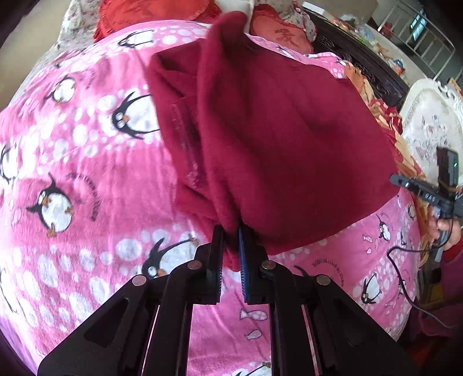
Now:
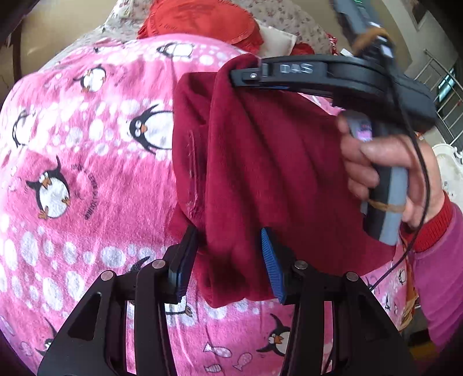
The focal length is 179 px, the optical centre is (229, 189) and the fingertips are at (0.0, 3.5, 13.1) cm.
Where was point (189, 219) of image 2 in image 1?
[194, 189]
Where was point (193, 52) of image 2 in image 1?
[154, 36]
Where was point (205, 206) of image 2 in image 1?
[207, 173]
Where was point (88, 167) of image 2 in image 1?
[82, 172]
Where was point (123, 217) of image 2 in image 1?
[128, 208]
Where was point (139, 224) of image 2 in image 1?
[146, 209]
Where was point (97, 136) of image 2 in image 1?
[82, 140]
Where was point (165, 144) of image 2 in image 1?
[150, 127]
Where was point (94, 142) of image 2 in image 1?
[81, 147]
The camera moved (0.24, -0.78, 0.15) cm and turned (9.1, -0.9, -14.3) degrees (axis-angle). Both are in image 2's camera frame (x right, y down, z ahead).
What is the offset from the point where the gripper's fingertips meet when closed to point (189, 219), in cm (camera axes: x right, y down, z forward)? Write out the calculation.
Match in image 1: (194, 189)
Lens distortion: too large to triangulate
Depth by eye ≈ 12.6 cm
Right of the camera = (x − centre x) × depth ÷ focal length = (189 − 229) × 12.6 ÷ 179 = -2.8 cm
Down from the camera = (y − centre y) × depth ÷ focal length = (219 − 189) × 12.6 ÷ 179 = 2.1 cm
From the fingertips = (right, down, depth) − fingertips = (-2.8, 2.1, 12.6) − (0.0, 3.5, 13.1) = (-2.8, -1.4, -0.5) cm
Would closing now pinch that exact spot? maybe
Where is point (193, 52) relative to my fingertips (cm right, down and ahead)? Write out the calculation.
Match in image 1: (154, 36)
Lens distortion: too large to triangulate
Depth by eye ≈ 18.4 cm
Right of the camera ≈ -4.8 cm
Down from the camera ≈ -18.3 cm
From the fingertips = (right, down, depth) − fingertips = (-4.8, -18.3, 18.4) − (0.0, 3.5, 13.1) = (-4.8, -21.8, 5.3) cm
Would closing now pinch that exact spot? no
